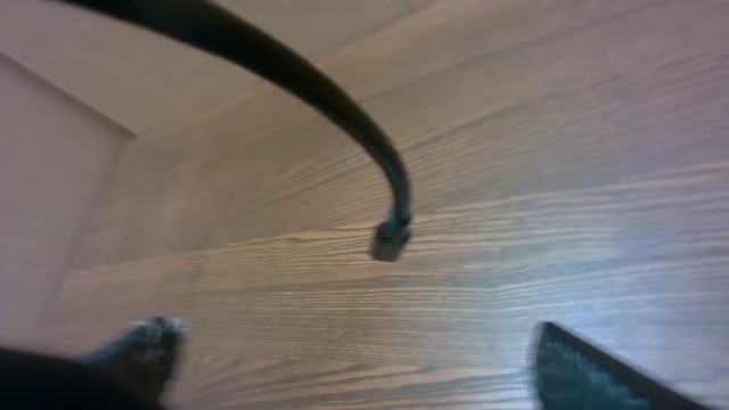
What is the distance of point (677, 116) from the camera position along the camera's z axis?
13.03 inches

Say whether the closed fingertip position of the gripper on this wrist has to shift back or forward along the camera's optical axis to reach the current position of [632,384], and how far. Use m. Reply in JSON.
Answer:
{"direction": "back", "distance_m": 0.032}

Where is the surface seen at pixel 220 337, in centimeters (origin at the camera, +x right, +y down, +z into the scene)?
(-19.4, 18.5, 50.7)

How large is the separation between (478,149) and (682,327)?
0.787 feet

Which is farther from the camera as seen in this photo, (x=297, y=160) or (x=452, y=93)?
(x=297, y=160)

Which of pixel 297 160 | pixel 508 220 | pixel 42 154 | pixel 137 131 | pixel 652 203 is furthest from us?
pixel 137 131

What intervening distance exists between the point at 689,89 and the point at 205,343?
627mm

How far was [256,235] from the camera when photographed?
0.561m

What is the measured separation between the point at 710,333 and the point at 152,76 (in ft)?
3.174

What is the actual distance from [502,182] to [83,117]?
1054 millimetres

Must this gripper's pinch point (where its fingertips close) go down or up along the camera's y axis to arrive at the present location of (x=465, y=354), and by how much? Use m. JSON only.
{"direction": "down", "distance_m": 0.103}

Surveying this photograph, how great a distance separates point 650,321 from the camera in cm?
27.8

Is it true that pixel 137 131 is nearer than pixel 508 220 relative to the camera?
No

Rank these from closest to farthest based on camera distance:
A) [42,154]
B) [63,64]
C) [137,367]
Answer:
1. [137,367]
2. [63,64]
3. [42,154]

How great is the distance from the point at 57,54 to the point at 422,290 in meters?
0.912

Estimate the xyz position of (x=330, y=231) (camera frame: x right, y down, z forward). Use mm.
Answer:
(-40, 37, 486)

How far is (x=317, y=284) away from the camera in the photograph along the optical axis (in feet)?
1.507

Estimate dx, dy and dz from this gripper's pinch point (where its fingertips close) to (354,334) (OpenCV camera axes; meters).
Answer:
(-0.007, 0.108, 0.308)

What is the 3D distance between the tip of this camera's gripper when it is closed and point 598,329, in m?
0.282

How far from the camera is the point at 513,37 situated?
47.0 centimetres

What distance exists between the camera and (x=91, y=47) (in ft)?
2.466

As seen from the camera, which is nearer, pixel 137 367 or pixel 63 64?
pixel 137 367

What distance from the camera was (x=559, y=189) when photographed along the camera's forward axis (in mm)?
357

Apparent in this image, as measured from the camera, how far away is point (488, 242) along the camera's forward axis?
371 mm

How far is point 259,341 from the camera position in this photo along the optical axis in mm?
468

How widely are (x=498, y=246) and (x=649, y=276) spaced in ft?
0.394

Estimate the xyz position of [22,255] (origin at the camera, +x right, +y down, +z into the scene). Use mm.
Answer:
(-743, 115, 803)
